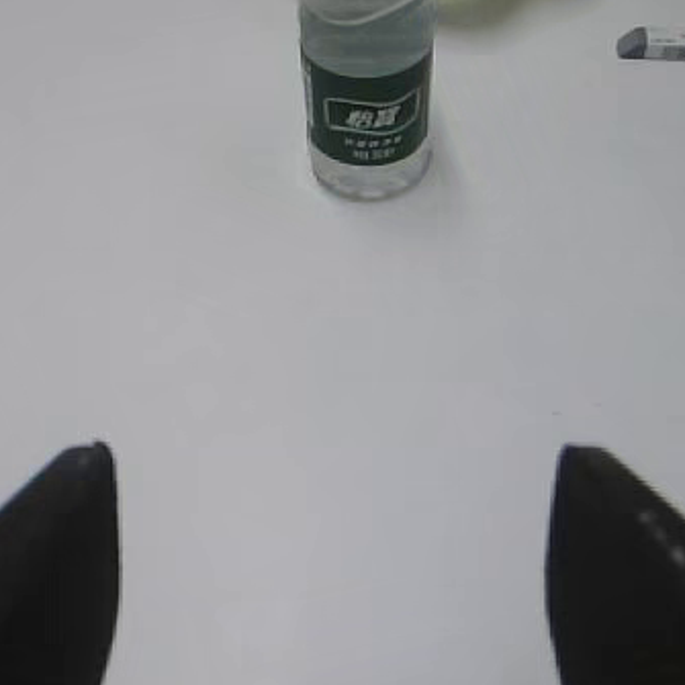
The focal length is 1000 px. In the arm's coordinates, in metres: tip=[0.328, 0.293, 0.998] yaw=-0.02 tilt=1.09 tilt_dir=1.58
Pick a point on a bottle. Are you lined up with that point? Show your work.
Bottle: pixel (369, 3)
Going straight down, the gripper lands: below the picture
Gap right in the picture ≈ 0.013 m
Gap up in the picture ≈ 0.288 m
Picture right, in the arm's axes = (cos(yaw), sin(yaw)) = (cos(-0.02), sin(-0.02)) = (1.000, -0.020)
Picture up, in the arm's axes = (-sin(yaw), cos(yaw)) = (0.020, 1.000)
Move = gap right * picture right + gap up * picture up = 0.013 * (1.000, -0.020) + 0.288 * (0.020, 1.000) = (0.019, 0.288) m
New position = tip + move = (0.328, 0.293) + (0.019, 0.288) = (0.347, 0.581) m
Length of the move = sqrt(0.019^2 + 0.288^2) = 0.289 m
Lined up (within 0.02 m)? 0.289 >= 0.02, so no
